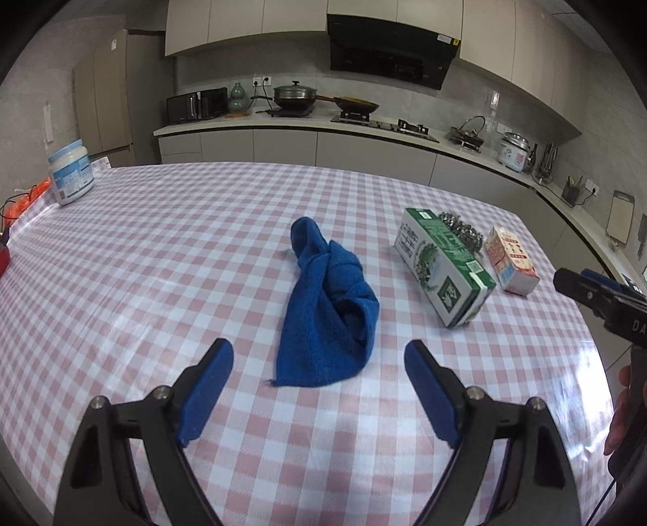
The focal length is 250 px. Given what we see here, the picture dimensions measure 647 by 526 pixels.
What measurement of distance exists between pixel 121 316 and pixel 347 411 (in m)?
0.223

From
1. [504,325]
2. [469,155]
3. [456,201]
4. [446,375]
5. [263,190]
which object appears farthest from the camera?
[469,155]

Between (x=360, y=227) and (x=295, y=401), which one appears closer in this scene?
(x=295, y=401)

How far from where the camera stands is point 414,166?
1387 mm

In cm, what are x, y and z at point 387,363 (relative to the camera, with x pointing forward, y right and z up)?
(17.9, 5.6, -6.9)

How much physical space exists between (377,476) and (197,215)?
0.364 meters

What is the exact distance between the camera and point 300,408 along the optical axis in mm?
151

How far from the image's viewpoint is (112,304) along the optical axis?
19.4 centimetres

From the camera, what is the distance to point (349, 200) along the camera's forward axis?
1.239ft

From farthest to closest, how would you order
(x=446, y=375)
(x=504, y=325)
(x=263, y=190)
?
(x=263, y=190) > (x=504, y=325) > (x=446, y=375)

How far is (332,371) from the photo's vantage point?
0.166 metres

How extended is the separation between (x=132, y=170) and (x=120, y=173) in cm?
4.8

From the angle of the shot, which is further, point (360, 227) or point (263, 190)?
point (263, 190)

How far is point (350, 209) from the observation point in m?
0.354

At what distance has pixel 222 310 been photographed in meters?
0.207

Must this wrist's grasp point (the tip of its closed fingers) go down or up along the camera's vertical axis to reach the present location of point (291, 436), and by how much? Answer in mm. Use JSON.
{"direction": "down", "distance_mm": 69}

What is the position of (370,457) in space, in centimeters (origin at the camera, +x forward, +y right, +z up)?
(12.6, 3.5, -11.8)

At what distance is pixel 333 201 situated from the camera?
0.372 metres

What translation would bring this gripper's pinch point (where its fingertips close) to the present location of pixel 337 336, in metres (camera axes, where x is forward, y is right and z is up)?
(0.048, 0.016, -0.010)

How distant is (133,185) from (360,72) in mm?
1808

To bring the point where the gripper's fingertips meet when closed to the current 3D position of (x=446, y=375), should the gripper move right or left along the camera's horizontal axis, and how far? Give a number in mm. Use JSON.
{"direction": "right", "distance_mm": 50}

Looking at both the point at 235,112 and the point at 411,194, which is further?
the point at 235,112

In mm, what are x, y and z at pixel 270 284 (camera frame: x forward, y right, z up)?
(235, -44, -8)

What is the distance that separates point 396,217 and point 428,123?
6.203 feet

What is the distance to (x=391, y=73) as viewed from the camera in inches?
52.47

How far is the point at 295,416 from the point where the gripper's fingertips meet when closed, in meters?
0.063

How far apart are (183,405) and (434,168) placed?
5.593 ft
